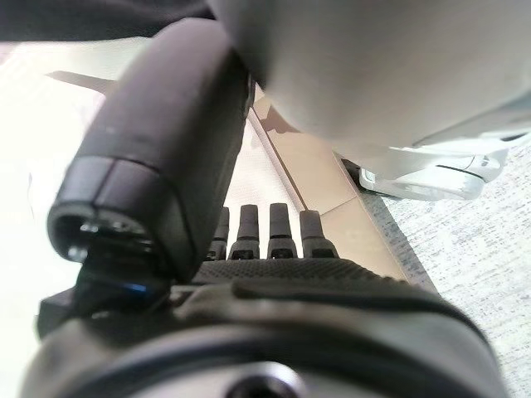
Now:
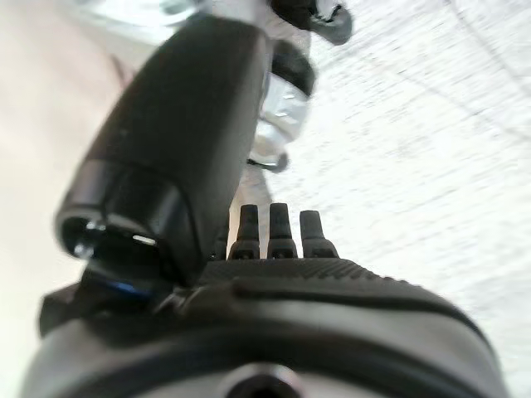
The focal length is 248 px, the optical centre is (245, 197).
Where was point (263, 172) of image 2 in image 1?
[381, 200]
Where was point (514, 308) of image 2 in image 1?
out of view
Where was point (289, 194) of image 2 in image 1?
[419, 221]
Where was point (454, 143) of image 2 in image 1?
out of view
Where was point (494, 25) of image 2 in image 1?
out of view
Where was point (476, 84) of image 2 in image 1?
out of view
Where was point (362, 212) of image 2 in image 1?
[522, 233]
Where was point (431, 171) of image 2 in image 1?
out of view
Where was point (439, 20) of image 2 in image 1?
out of view
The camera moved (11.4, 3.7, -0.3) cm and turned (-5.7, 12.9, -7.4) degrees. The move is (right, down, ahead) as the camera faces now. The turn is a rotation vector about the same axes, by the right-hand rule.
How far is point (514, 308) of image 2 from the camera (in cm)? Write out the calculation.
In image 1: out of view, so can't triangulate
Depth ≈ 48.8 cm
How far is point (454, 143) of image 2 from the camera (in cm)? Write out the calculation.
In image 1: out of view, so can't triangulate
Depth ≈ 48.3 cm
